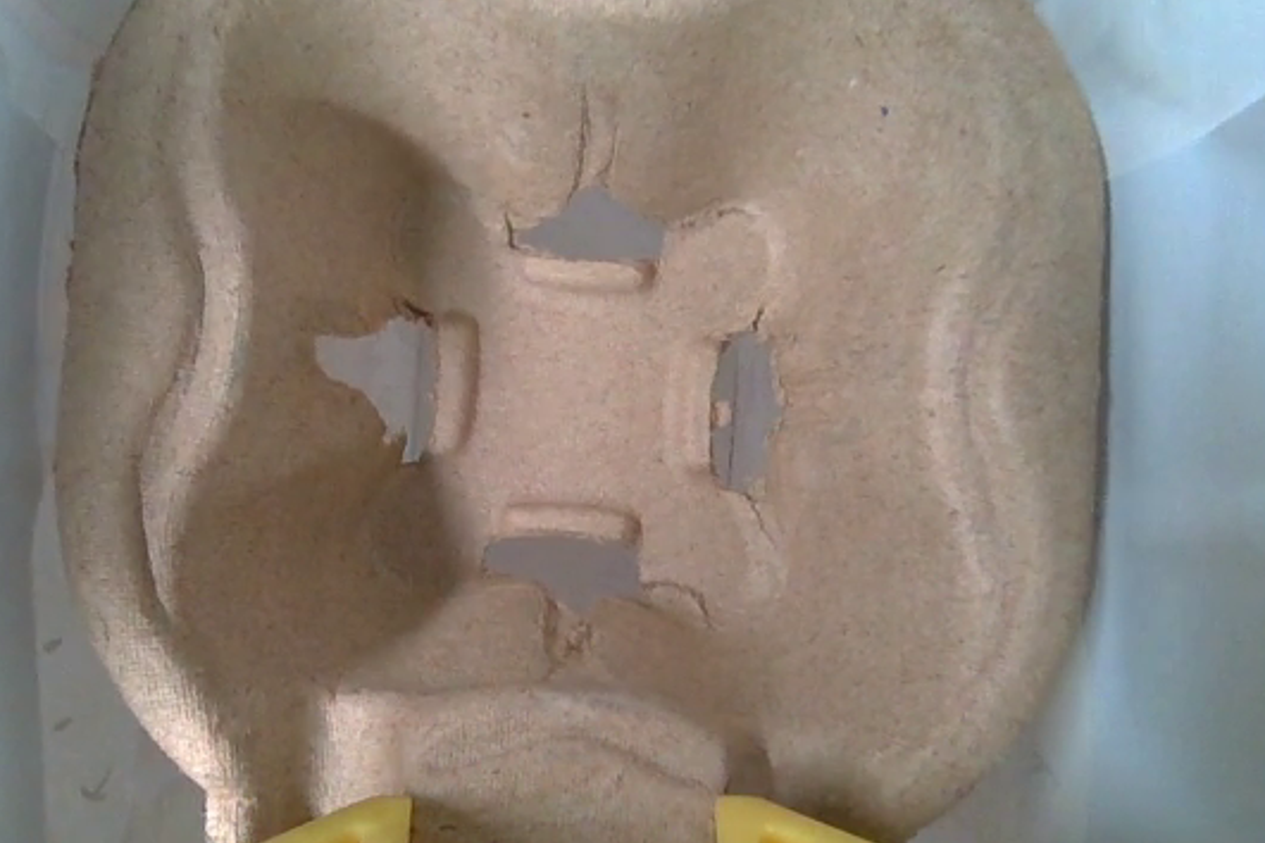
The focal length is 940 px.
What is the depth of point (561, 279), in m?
0.128
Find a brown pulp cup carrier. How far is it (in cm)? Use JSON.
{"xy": [580, 344], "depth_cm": 13.0}
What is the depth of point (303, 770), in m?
0.095
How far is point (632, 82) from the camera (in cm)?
10.7
